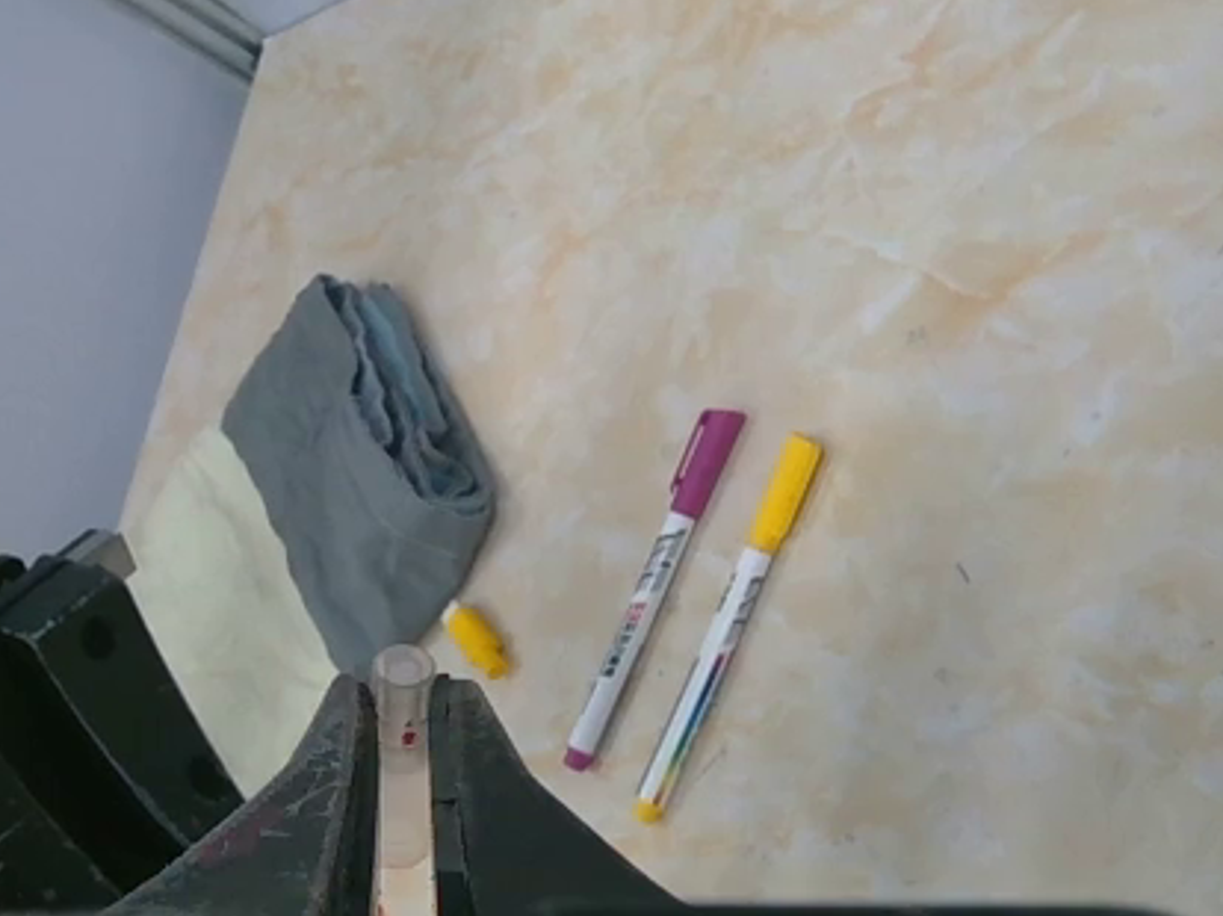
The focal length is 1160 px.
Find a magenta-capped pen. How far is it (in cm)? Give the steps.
Pixel: (716, 435)
Edges: (568, 766), (725, 413)
Apparent size = √((725 − 568)² + (766 − 413)²) = 386 px
Actual size ≈ 13.9 cm
Depth = focal length × actual size ÷ apparent size = 1160 × 13.9 ÷ 386 = 41.8 cm
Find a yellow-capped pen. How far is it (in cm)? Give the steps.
Pixel: (799, 456)
Edges: (645, 821), (808, 441)
Apparent size = √((808 − 645)² + (821 − 441)²) = 413 px
Actual size ≈ 13.8 cm
Depth = focal length × actual size ÷ apparent size = 1160 × 13.8 ÷ 413 = 38.8 cm
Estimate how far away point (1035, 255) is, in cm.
35.0
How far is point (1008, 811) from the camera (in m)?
0.311
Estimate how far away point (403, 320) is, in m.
0.577
